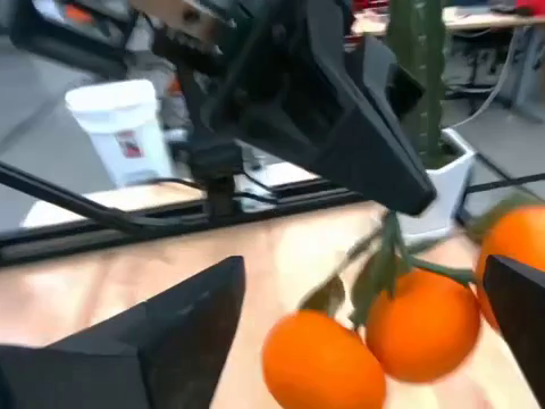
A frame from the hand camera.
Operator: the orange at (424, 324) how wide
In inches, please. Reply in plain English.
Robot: The physical width of the orange at (424, 324) comes out to 1.3 inches.
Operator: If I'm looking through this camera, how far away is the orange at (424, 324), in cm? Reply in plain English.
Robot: The estimated depth of the orange at (424, 324) from the camera is 11.7 centimeters.
